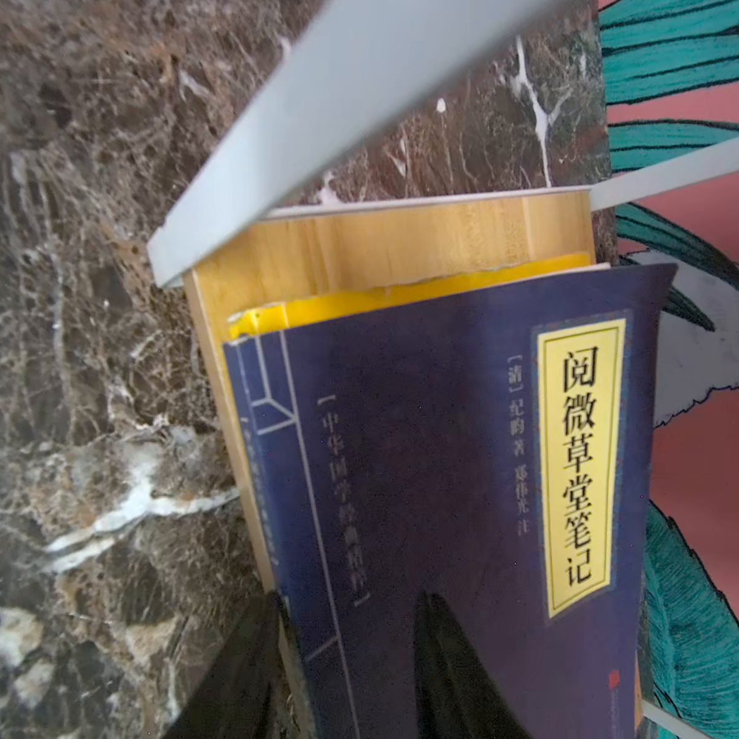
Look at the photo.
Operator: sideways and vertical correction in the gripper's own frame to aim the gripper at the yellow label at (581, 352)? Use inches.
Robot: Go 2.8 inches to the right and 1.6 inches up.
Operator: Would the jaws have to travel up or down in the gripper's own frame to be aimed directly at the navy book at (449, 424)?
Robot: In gripper coordinates, pointing straight at the navy book at (449, 424) requires the gripper to move up.
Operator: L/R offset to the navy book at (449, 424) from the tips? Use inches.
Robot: Something like 1.1 inches to the right.
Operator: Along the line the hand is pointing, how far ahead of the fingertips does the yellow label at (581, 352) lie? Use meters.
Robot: That'd be 0.052 meters.
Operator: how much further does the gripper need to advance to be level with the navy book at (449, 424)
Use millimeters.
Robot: About 29 millimeters.
